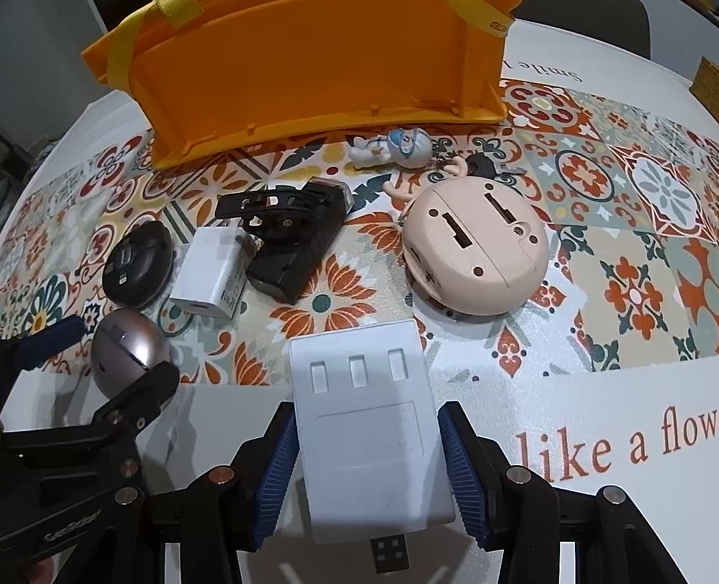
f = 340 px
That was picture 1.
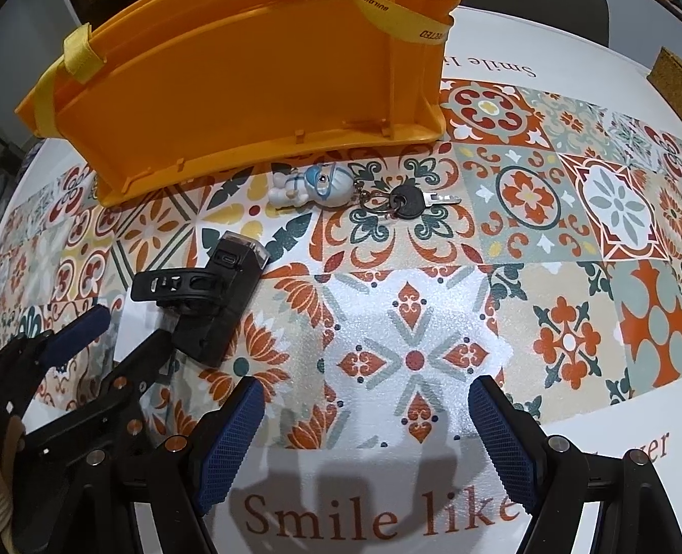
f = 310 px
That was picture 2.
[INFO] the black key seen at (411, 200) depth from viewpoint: 17.9 cm
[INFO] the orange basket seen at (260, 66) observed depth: 13.9 cm
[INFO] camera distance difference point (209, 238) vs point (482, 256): 2.8 cm
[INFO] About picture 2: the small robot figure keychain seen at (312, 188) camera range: 17.1 cm
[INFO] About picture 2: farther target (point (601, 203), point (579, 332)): point (601, 203)
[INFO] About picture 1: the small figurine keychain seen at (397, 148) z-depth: 19.4 cm
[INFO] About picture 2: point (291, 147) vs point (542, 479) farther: point (291, 147)
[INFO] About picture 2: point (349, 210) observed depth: 18.7 cm
